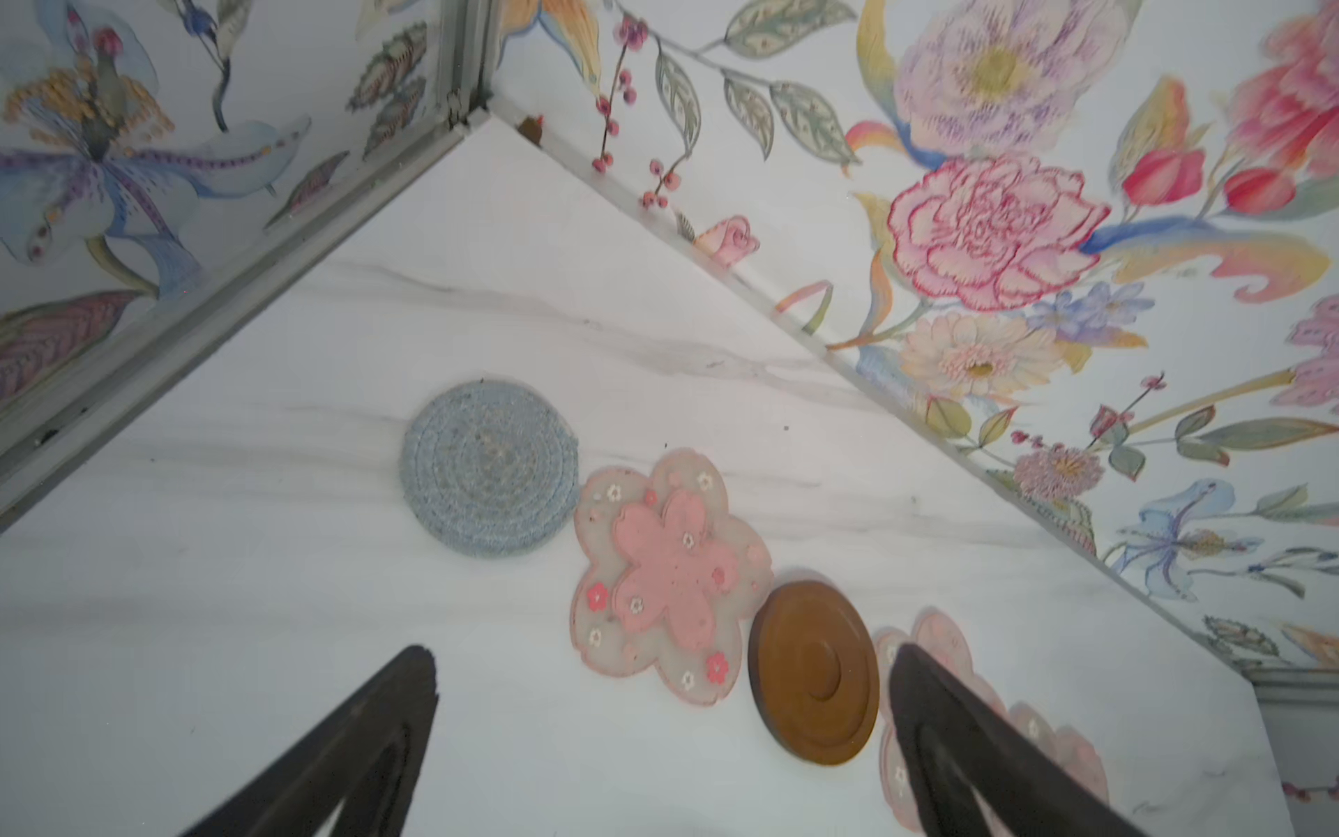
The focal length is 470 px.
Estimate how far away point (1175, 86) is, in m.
0.292
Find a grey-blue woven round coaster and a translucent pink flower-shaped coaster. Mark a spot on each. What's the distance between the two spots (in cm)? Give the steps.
Grey-blue woven round coaster: at (490, 446), depth ≈ 30.1 cm
Translucent pink flower-shaped coaster: at (676, 577), depth ≈ 32.2 cm
Difference in the image plane ≈ 14.7 cm
Depth difference = 32.2 - 30.1 = 2.1 cm
Distance = √(difference in the image plane² + depth difference²) = √(14.7² + 2.1²) = 14.8 cm
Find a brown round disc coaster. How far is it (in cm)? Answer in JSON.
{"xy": [811, 649], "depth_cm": 33.7}
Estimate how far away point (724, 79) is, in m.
0.374
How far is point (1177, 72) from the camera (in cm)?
28.7
